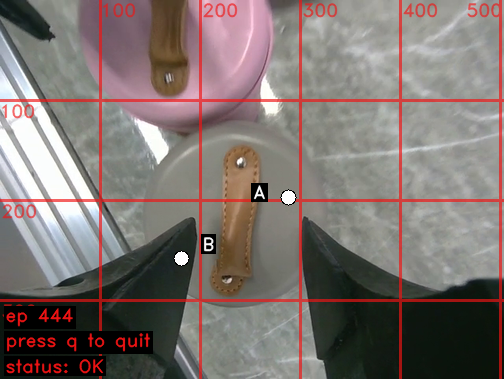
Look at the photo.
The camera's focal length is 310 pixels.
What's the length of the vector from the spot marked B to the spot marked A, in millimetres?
69
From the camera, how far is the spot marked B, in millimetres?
124
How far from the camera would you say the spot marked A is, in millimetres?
169
